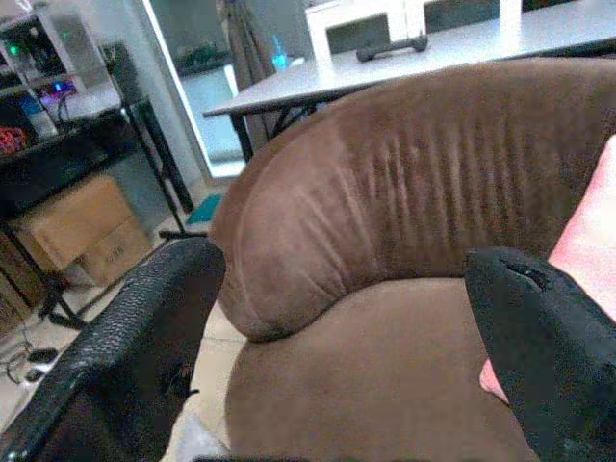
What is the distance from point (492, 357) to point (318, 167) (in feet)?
2.185

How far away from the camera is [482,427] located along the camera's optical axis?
1.582ft

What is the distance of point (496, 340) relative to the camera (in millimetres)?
88

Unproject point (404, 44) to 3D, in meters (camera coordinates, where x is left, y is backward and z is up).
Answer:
(-0.249, -1.070, 0.512)

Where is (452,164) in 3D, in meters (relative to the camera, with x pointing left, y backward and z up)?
(-0.248, -0.699, 0.120)

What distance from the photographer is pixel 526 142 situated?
2.106 ft

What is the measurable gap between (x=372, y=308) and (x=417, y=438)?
0.272m

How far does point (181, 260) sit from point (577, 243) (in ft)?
1.684

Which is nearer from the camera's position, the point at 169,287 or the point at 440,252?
the point at 169,287

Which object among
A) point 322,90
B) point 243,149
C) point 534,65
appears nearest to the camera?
point 534,65

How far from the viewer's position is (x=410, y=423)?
50.8 centimetres

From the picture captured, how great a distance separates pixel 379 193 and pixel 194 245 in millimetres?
676

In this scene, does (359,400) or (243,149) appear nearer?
(359,400)

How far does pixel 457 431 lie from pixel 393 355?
0.492ft

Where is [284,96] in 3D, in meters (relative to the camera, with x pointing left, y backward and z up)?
(0.071, -0.961, 0.331)

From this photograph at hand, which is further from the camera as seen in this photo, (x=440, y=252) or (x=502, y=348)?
(x=440, y=252)

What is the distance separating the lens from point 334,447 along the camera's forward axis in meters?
0.513

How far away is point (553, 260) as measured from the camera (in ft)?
1.607

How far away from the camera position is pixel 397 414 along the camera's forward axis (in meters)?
0.524

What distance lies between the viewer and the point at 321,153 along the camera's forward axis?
745 mm

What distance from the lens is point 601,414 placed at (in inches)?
2.29

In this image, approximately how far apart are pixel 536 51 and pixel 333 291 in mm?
603

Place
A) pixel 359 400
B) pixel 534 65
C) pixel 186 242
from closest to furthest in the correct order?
pixel 186 242
pixel 359 400
pixel 534 65
